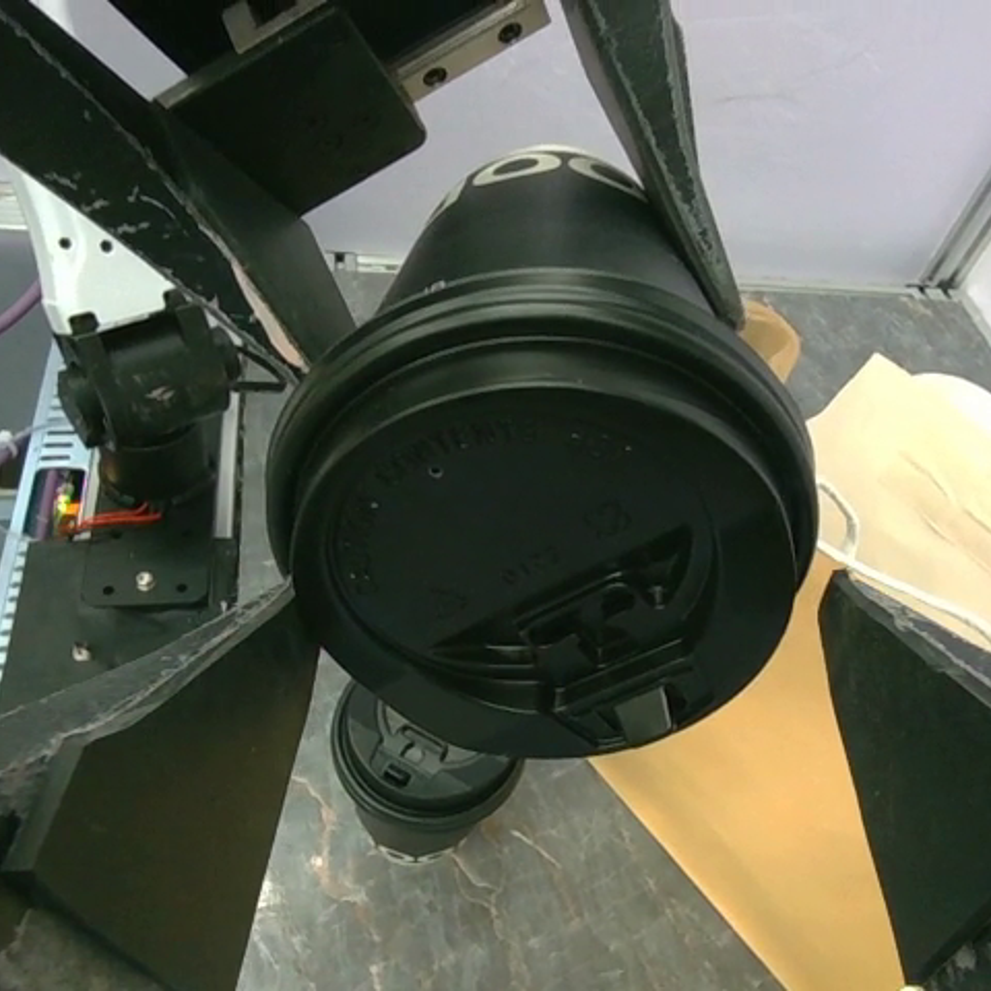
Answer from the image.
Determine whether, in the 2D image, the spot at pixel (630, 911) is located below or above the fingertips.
Below

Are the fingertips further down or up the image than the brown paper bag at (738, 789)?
Up

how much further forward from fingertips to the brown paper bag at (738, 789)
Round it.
~0.09 m

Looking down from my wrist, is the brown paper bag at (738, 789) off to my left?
Nope

